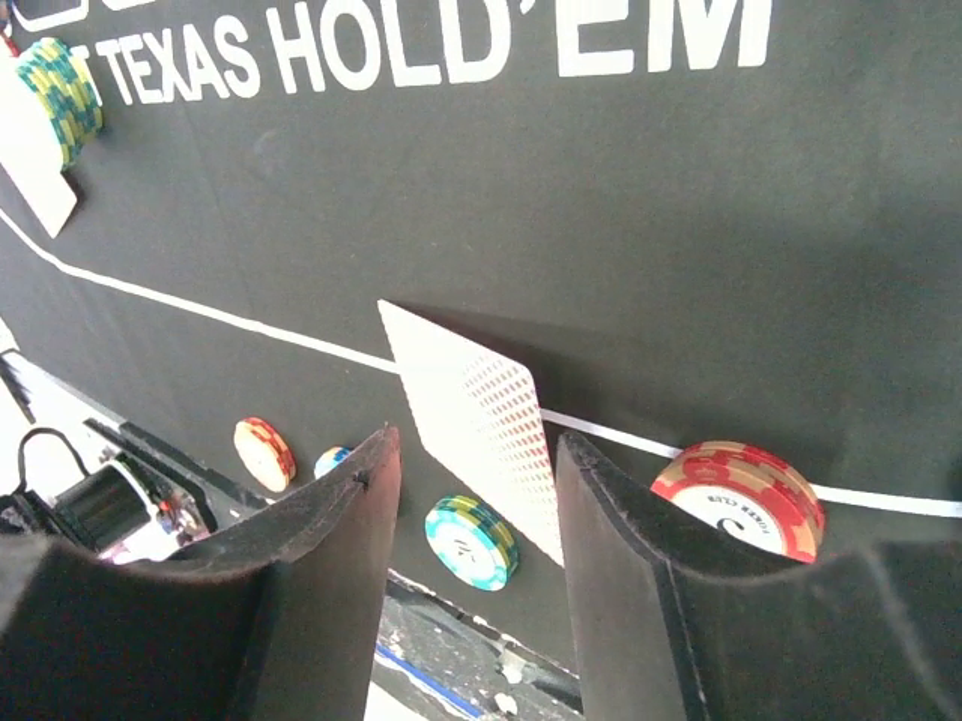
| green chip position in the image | (472, 543) |
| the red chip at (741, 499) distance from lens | 14 cm |
